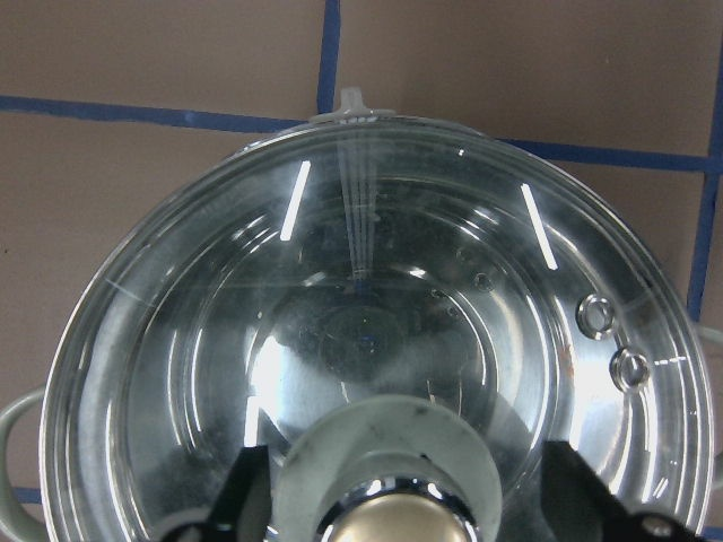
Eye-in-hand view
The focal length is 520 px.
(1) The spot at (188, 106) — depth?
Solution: ~0.303 meters
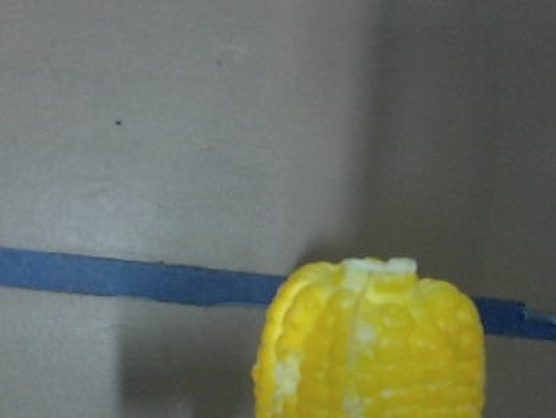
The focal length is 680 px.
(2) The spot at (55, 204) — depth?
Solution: ~0.175 meters
